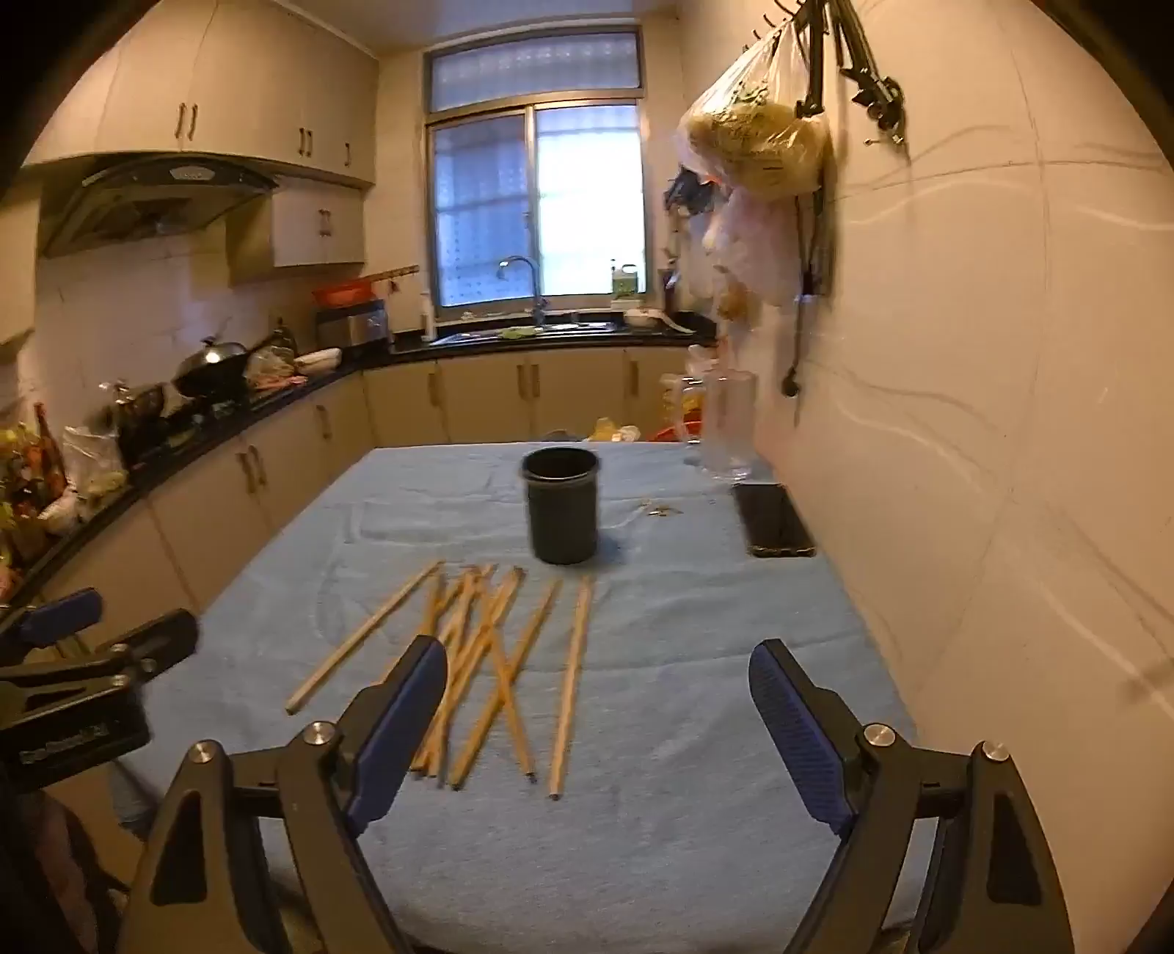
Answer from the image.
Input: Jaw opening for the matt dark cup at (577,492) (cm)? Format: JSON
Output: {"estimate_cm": 6.3}
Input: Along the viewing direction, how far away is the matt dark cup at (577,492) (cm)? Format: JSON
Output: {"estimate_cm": 39.4}
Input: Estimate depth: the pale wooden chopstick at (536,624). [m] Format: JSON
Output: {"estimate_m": 0.356}
